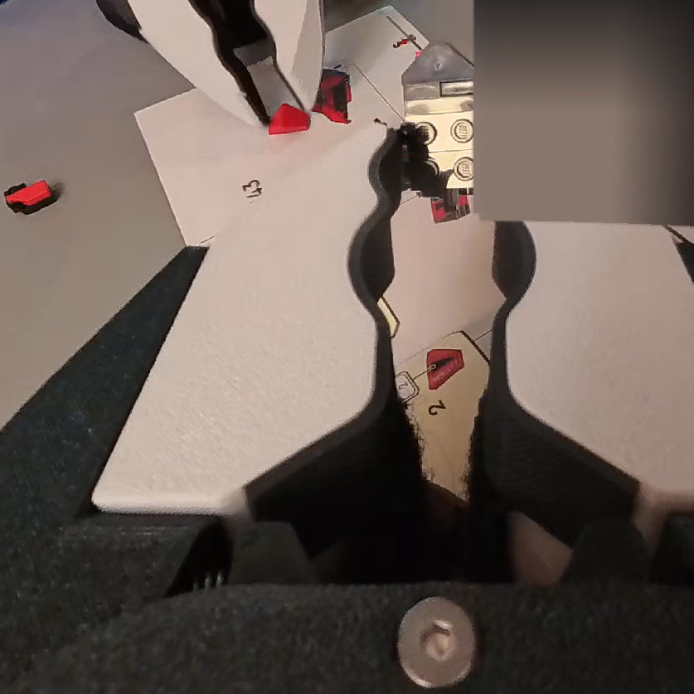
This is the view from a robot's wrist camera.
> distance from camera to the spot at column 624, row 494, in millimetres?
66
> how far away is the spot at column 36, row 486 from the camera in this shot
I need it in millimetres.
75
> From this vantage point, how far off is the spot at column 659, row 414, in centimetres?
7.1
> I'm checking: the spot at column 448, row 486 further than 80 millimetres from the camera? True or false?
true
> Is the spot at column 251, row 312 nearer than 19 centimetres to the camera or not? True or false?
true
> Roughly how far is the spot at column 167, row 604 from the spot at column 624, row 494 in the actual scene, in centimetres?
4.1
